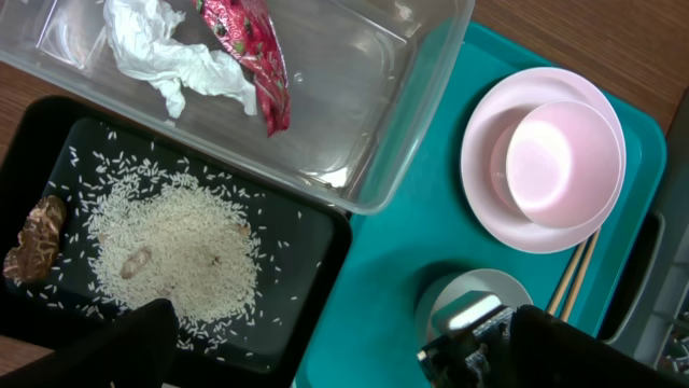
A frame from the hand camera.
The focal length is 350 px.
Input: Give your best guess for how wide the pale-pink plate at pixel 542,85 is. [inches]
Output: 6.0 inches
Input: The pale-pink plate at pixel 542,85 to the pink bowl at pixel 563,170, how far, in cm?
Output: 9.2 centimetres
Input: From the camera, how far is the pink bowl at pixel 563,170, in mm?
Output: 366 millimetres
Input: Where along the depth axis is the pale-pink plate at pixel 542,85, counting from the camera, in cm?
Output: 35.1 centimetres
